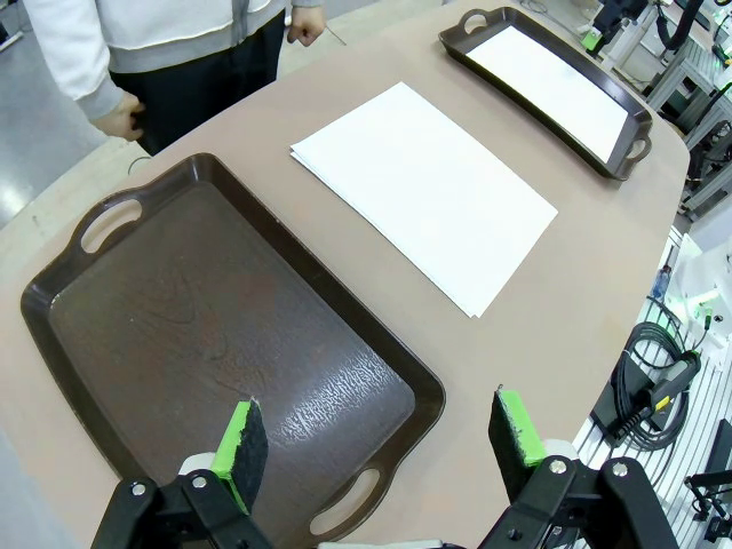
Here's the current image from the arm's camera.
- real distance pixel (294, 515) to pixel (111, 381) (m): 0.222
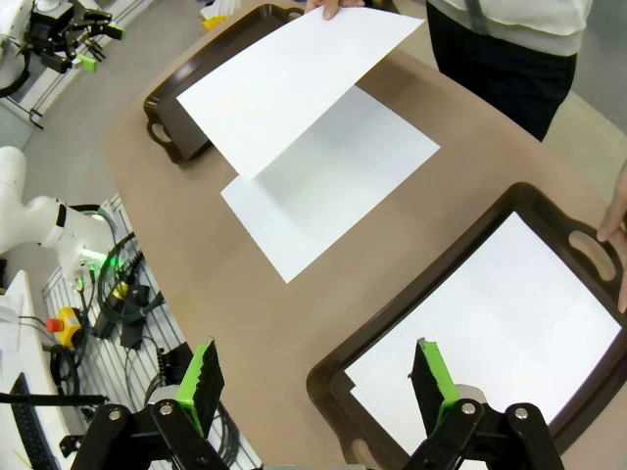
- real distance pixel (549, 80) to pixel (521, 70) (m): 0.061
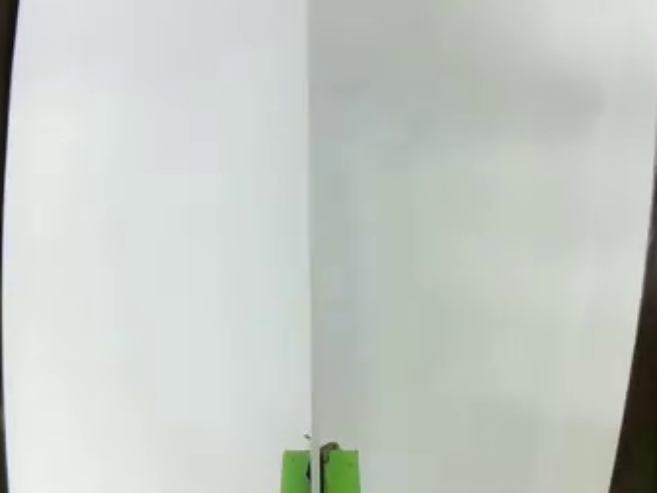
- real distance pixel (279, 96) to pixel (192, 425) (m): 0.113
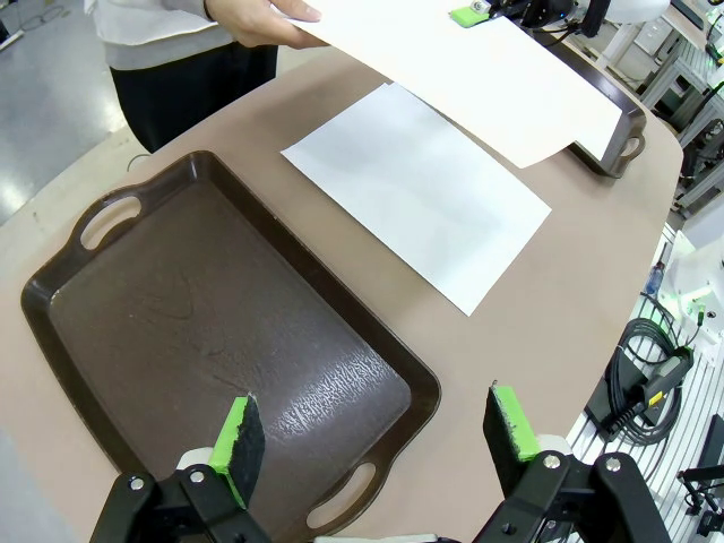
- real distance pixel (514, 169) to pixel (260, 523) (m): 0.537
